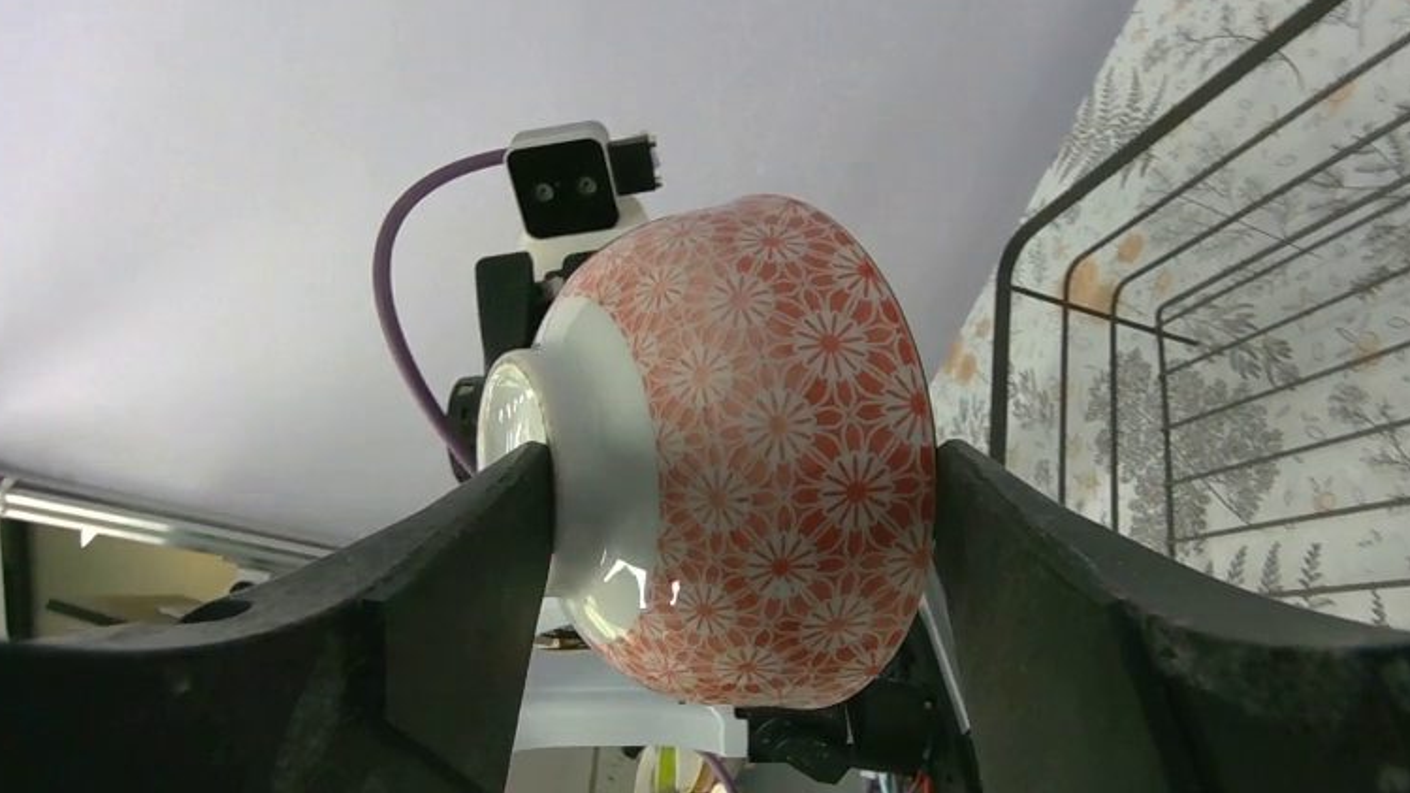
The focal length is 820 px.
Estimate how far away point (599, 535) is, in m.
0.14
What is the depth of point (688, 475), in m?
0.13
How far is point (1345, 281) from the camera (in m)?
0.37
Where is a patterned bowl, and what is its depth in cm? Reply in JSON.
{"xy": [716, 381], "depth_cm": 13.3}
